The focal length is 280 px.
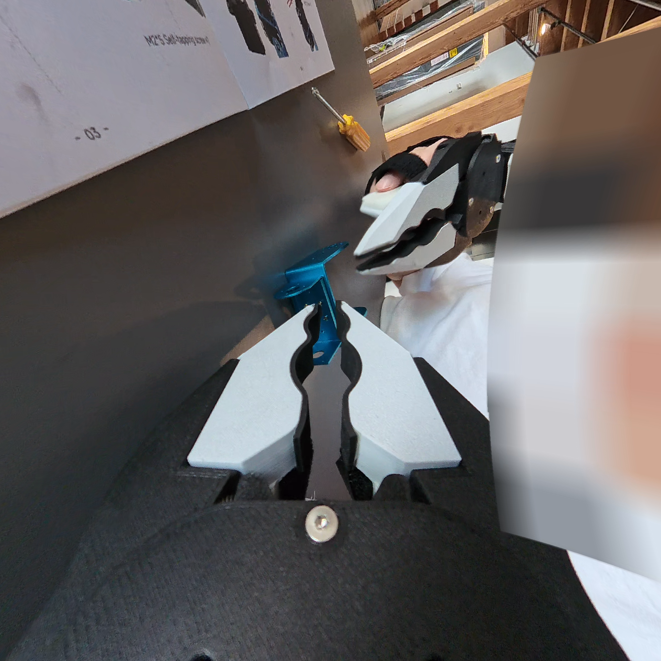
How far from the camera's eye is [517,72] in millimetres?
4731

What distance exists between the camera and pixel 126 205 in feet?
0.29

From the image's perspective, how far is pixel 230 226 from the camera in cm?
12.7

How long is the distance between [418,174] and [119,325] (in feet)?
0.66

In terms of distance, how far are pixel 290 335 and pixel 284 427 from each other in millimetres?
43

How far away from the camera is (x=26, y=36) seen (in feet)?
0.21

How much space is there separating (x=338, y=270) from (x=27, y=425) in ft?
0.68

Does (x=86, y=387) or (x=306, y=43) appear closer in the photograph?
(x=86, y=387)

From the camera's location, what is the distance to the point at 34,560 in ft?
0.20

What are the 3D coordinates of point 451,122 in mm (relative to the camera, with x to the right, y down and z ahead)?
(854, -1462, 1951)

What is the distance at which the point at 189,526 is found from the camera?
1.96 inches

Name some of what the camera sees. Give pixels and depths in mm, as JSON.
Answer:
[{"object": "tabletop", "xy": [143, 286], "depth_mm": 89}, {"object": "blue bracket", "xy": [304, 277], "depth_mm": 159}]

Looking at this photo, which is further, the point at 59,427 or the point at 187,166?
the point at 187,166

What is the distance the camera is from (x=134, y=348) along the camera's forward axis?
0.09m

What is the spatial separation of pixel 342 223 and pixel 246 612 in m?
0.26

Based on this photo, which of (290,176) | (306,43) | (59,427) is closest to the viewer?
(59,427)

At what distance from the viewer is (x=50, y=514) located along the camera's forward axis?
6.4 centimetres

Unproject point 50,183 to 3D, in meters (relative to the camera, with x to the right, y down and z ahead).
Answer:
(-0.069, -0.036, 0.068)
